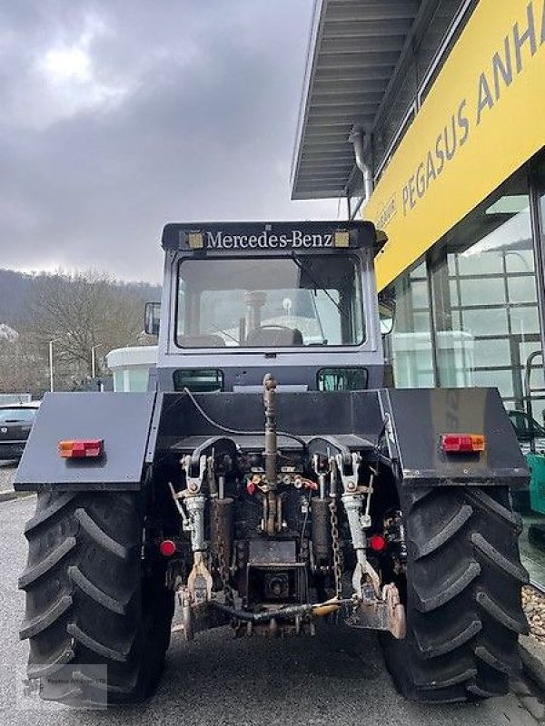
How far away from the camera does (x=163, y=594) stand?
3.75 meters

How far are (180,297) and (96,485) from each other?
1971 millimetres

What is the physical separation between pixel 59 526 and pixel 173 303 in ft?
6.52

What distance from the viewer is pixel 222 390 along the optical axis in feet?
15.0

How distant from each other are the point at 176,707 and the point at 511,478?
198 cm

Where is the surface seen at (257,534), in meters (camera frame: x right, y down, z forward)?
(-0.07, 0.85, 3.37)

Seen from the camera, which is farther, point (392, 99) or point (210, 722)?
point (392, 99)

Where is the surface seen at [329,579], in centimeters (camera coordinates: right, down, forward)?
(28, 105, 331)

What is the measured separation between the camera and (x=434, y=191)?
6070mm

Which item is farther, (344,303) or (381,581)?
(344,303)

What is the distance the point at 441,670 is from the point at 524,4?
11.7 feet

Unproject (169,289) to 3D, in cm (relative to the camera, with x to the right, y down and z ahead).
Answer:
(-71, -50, 468)

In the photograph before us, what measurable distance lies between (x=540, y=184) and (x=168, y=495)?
3.39 metres

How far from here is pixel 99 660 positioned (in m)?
3.04

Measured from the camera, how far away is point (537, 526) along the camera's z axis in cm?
576

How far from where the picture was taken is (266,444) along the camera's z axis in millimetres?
3148

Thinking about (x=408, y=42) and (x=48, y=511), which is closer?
(x=48, y=511)

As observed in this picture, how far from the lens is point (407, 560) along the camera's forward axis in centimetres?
308

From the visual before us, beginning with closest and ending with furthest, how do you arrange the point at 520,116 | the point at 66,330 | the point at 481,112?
1. the point at 520,116
2. the point at 481,112
3. the point at 66,330

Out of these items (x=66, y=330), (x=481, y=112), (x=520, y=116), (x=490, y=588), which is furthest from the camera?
(x=66, y=330)

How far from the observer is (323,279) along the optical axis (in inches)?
190

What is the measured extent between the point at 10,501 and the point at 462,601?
398 inches

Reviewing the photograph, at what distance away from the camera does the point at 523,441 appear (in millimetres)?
5996
